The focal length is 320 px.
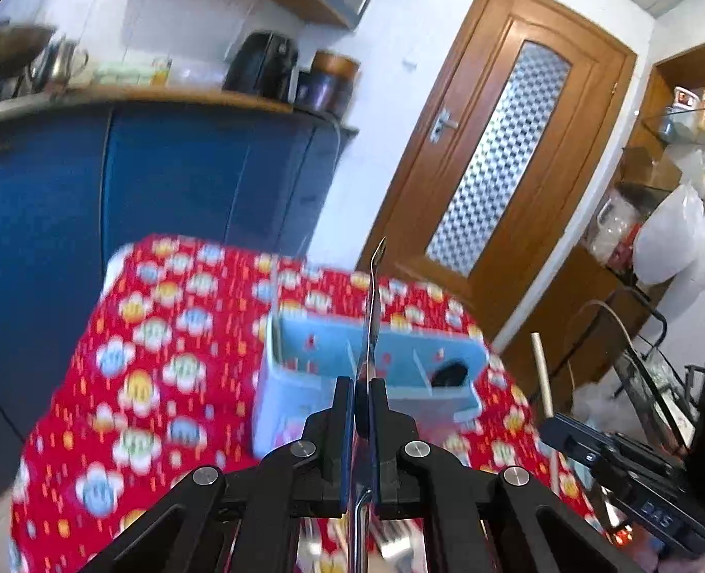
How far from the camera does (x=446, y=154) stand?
136.6 cm

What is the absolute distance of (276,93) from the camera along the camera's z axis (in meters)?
1.02

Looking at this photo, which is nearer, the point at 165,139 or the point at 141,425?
the point at 141,425

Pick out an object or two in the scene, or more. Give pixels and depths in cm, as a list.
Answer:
- metal spoon (373, 323): 15.0 cm

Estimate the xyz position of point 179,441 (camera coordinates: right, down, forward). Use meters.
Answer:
(-0.146, 0.127, 0.213)

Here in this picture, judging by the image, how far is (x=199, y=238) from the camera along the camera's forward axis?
848 mm

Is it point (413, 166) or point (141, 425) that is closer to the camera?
point (141, 425)

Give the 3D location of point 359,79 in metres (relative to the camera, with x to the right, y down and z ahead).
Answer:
(0.025, -1.041, 1.343)

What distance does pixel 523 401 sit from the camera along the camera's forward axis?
40.2cm

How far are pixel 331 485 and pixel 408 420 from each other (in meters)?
0.04

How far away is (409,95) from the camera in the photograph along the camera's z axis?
51.48 inches

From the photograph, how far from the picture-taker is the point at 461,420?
241 millimetres

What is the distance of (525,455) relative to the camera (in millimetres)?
303

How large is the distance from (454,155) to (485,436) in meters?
1.34

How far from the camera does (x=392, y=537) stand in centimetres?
18.5

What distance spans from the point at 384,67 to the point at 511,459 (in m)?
1.62

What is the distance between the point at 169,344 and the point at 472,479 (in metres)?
0.30
